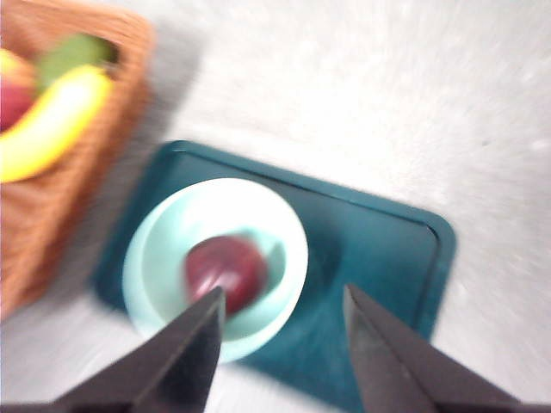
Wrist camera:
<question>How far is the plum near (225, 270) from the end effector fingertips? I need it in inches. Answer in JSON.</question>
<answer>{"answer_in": 5.3}</answer>
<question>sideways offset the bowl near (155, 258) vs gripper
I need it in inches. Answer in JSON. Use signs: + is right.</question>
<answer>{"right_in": -3.6}</answer>
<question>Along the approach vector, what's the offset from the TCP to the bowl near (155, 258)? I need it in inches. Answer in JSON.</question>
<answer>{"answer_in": 5.6}</answer>
